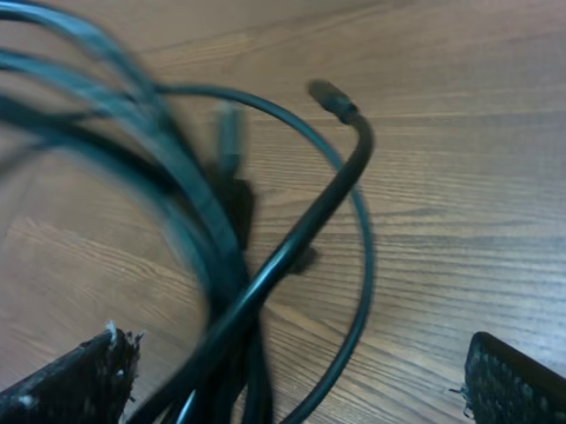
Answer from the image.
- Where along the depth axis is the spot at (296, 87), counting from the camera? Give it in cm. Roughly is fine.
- about 49 cm
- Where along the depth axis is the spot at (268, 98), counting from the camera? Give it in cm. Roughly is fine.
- about 51 cm
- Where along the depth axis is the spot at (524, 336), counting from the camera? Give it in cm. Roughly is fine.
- about 26 cm
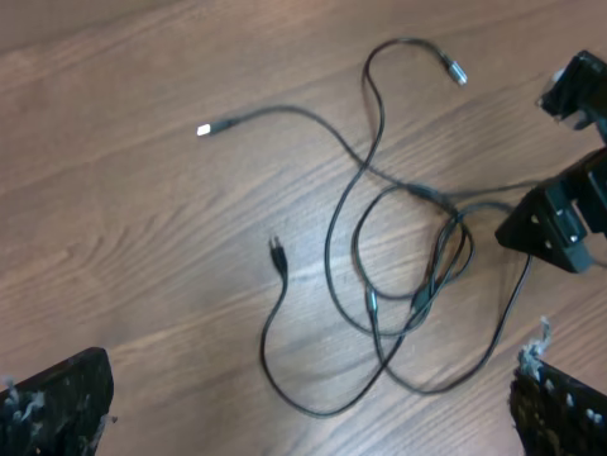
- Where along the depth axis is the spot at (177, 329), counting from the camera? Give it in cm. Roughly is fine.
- about 46 cm
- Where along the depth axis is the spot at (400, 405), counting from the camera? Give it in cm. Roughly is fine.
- about 45 cm
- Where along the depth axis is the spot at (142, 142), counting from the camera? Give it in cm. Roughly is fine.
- about 49 cm
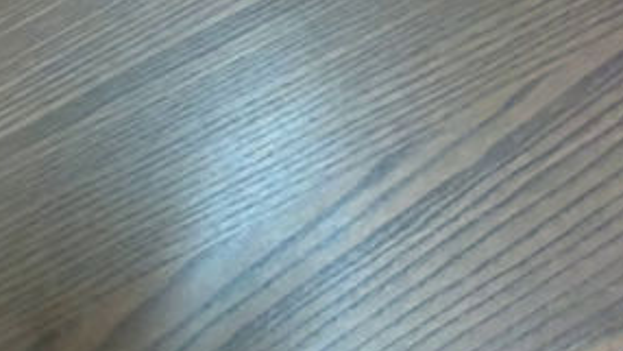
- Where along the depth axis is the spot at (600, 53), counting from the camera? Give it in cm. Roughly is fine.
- about 37 cm
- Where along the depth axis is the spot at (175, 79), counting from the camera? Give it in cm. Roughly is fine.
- about 34 cm
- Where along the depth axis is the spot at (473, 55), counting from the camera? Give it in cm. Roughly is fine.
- about 36 cm
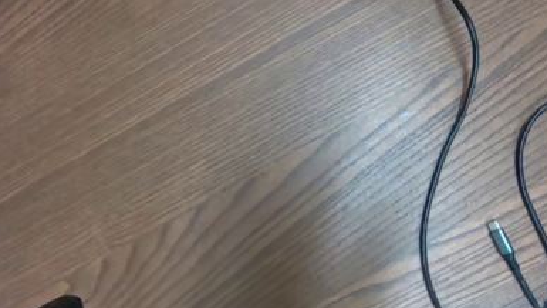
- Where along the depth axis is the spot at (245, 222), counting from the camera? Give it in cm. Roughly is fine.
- about 40 cm
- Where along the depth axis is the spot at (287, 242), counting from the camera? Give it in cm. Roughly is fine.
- about 39 cm
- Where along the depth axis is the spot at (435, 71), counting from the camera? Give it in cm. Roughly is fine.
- about 38 cm
